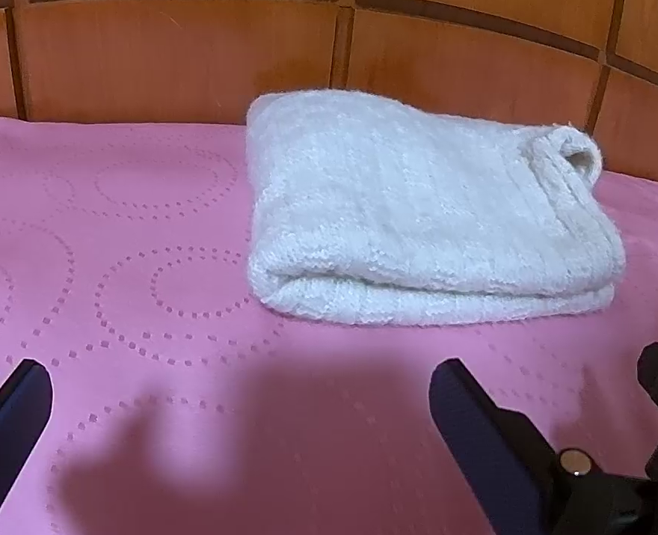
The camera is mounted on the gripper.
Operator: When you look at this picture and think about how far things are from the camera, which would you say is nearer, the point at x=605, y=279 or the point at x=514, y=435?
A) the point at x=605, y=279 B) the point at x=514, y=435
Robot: B) the point at x=514, y=435
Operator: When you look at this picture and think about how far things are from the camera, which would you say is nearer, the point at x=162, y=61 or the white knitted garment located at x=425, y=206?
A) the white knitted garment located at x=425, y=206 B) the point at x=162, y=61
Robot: A) the white knitted garment located at x=425, y=206
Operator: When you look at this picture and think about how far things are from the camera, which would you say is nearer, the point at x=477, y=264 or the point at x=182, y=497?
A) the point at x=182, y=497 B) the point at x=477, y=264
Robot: A) the point at x=182, y=497
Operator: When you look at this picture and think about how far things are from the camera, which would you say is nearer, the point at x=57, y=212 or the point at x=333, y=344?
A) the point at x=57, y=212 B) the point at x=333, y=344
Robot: B) the point at x=333, y=344
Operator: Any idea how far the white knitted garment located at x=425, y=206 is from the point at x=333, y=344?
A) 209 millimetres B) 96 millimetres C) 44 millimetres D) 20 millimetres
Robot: B) 96 millimetres
